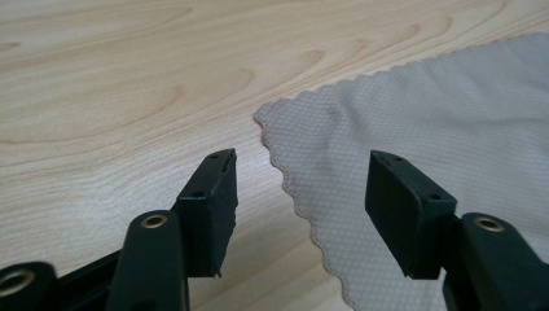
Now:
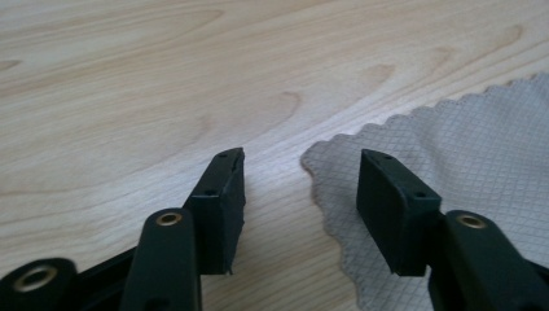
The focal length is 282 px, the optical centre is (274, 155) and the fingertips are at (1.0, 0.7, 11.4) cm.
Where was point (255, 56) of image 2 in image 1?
[218, 42]
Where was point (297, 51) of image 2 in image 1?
[250, 39]
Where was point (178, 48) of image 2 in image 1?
[155, 35]
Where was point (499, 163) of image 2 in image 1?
[397, 117]
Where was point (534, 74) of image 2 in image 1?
[424, 58]
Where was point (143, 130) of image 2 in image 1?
[129, 95]
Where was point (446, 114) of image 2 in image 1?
[361, 85]
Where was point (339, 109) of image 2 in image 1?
[283, 81]
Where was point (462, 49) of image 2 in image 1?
[376, 40]
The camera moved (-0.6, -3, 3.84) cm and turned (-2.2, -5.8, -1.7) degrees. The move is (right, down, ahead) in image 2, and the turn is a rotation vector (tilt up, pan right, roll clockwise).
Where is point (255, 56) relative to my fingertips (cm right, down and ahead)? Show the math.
Same point in image 1: (218, 42)
Lens distortion: small
Corrected for the turn = (218, 42) rotated by (2.2, 5.8, 1.7) degrees = (250, 30)
Shift in y = 30 - 56 = -26 px
Pixels from centre = 30 - 155 = -125 px
Depth = (focal length * move down - pixels from centre * move ahead) / shift = (282 * (-3) - (-125) * 3.84) / (-26) = (-846 - (-480)) / (-26) = -366 / (-26) = 14.1 cm
Right of the camera = (x - centre x) * depth / focal length = (255 - 274) * 14.1 / 282 = -0.9 cm
Down from the camera = (y - centre y) * depth / focal length = (56 - 155) * 14.1 / 282 = -4.9 cm
Offset = (right, down, depth) - fingertips = (-0.9, -4.9, 14.1) - (1.0, 0.7, 11.4) = (-1.9, -5.6, 2.7) cm
Would closing now pinch that exact spot? no
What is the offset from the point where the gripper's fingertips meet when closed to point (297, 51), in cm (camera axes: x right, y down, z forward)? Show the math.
Same point in image 1: (250, 39)
Lens distortion: small
Corrected for the turn = (250, 39) rotated by (2.2, 5.8, 1.7) degrees = (282, 26)
Shift in y = 26 - 51 = -25 px
Pixels from centre = 26 - 155 = -129 px
Depth = (focal length * move down - pixels from centre * move ahead) / shift = (282 * (-3) - (-129) * 3.84) / (-25) = (-846 - (-495.36)) / (-25) = -350.64 / (-25) = 14.0 cm
Right of the camera = (x - centre x) * depth / focal length = (297 - 274) * 14.0 / 282 = 1.1 cm
Down from the camera = (y - centre y) * depth / focal length = (51 - 155) * 14.0 / 282 = -5.2 cm
Offset = (right, down, depth) - fingertips = (1.1, -5.2, 14.0) - (1.0, 0.7, 11.4) = (0.1, -5.9, 2.6) cm
Would closing now pinch that exact spot? no
